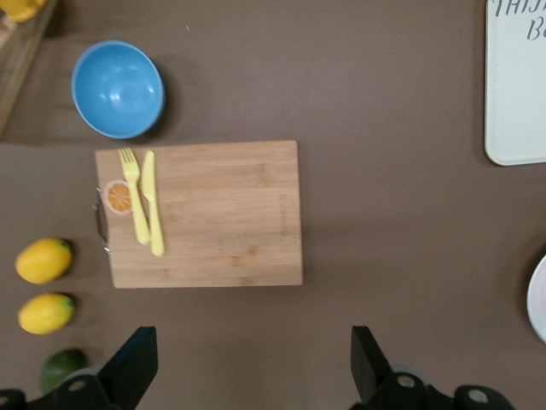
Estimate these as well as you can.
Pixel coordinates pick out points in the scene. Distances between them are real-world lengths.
Measure the straight-line distance from the spot at pixel (56,31) to the spot at pixel (313,281).
57.8 centimetres.

From where this photo was taken, how far away is the spot at pixel (54,131)?
54.6 centimetres.

Give me the direct distance from the spot at pixel (450,260) to the spot at pixel (495,29).
35.7 centimetres.

What's the distance to the spot at pixel (495,29) from the camera position?
48.2 centimetres.

Give an estimate of the distance between the spot at pixel (426,235) and the spot at pixel (531,67).
29.1 centimetres.

From this vantage point, how far off is the spot at pixel (426,235)?
54.1 centimetres.

What's the depth of the spot at pixel (313,281) in this frame?
56.5 centimetres.

Let me know whether the spot at pixel (56,31) is farther from the camera than 20 centimetres.
Yep.

